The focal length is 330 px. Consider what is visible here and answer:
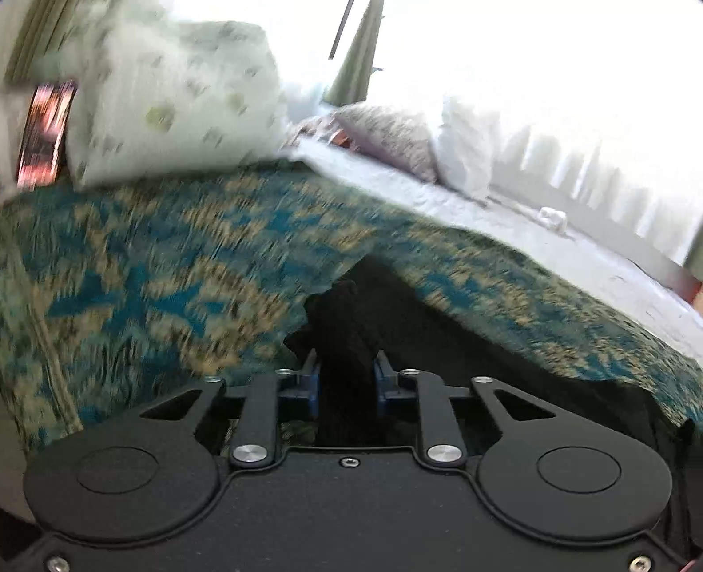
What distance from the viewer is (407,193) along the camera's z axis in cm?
77.8

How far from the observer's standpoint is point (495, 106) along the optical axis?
4.602 ft

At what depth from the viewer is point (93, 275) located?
195 millimetres

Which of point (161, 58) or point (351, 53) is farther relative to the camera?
point (351, 53)

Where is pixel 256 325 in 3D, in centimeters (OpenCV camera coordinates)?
(-6.9, 2.9, 23.4)

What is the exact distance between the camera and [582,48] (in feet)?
3.409

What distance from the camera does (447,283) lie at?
0.384 meters

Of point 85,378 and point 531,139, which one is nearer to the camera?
point 85,378

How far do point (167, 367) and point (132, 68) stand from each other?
40.2cm

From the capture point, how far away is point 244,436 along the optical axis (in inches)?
2.56

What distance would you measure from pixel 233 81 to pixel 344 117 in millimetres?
636

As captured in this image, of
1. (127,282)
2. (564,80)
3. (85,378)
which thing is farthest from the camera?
(564,80)

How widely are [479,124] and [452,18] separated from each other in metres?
0.925

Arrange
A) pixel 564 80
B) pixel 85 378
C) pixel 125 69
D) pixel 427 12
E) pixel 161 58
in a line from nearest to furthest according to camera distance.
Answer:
pixel 85 378 < pixel 125 69 < pixel 161 58 < pixel 564 80 < pixel 427 12

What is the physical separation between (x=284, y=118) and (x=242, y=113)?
6.26 inches

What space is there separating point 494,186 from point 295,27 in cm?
132.9

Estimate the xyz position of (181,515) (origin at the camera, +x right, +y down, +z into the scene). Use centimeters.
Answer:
(-2.8, 3.9, 4.0)

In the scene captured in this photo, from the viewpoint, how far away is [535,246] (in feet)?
2.460

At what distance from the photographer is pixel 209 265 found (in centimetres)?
28.0

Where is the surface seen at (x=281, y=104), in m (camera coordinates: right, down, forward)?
(-0.145, -0.374, 0.602)

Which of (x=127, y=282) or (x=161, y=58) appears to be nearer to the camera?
(x=127, y=282)

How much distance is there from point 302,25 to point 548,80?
1311 mm

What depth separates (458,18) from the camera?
1270mm
